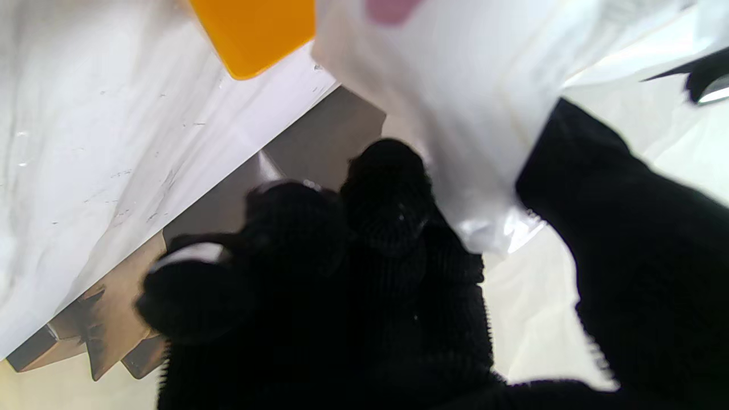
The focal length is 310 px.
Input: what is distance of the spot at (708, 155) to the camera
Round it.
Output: 49 cm
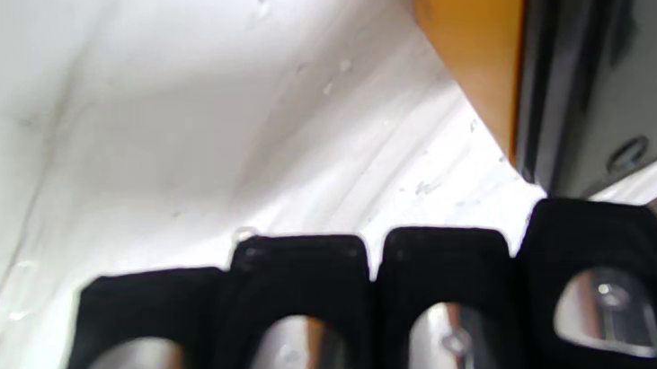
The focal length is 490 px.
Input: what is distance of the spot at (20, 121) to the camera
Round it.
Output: 14 cm
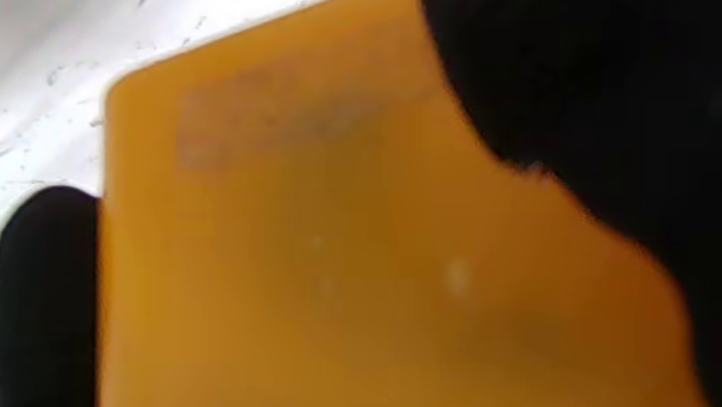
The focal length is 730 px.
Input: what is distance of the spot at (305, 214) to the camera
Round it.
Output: 9 cm
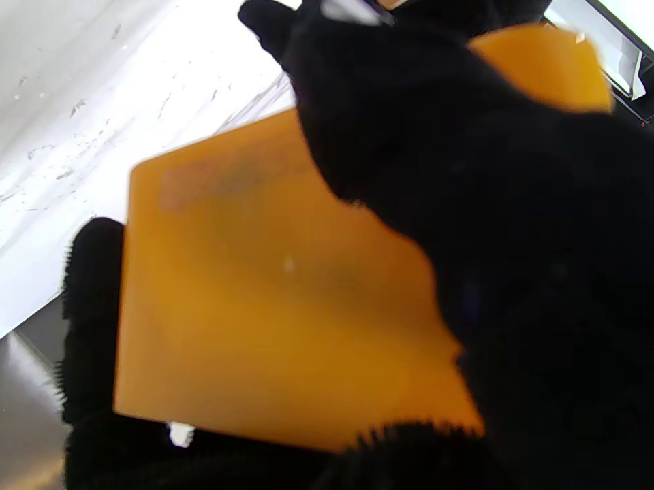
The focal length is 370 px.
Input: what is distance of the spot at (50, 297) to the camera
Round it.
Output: 44 cm
